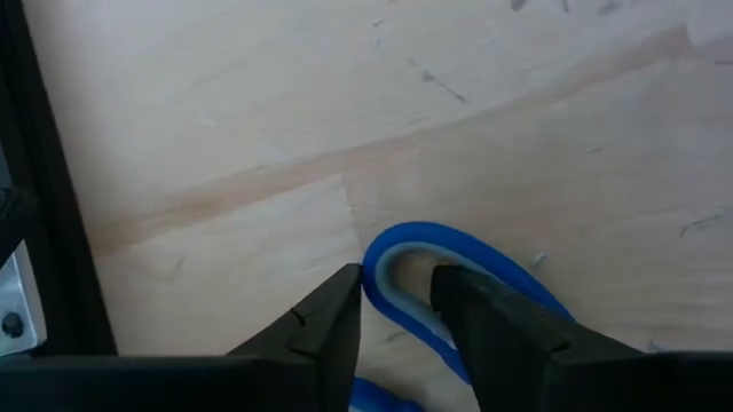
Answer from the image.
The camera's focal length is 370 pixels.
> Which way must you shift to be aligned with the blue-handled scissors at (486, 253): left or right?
right
